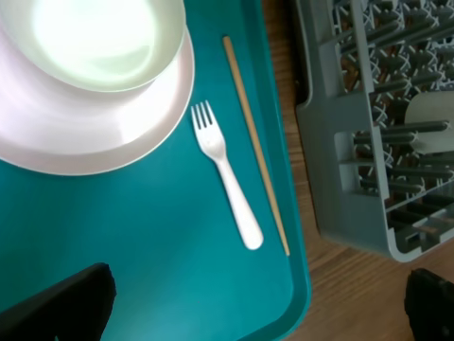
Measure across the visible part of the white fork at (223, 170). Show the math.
Actual span ≈ 15.9 cm
Edge pixels: (197, 104), (255, 249)
Span in pixels = sqrt((255 - 197)^2 + (249 - 104)^2) = 156 px
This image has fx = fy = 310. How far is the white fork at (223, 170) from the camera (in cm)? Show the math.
Distance from the camera = focal length * actual span / span in pixels = 310 * 15.9 / 156 = 31.6 cm
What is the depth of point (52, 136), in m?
0.24
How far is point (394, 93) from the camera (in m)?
0.39
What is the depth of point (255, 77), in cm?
31.8
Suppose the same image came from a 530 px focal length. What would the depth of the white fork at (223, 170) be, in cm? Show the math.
Distance from the camera = focal length * actual span / span in pixels = 530 * 15.9 / 156 = 54.0 cm
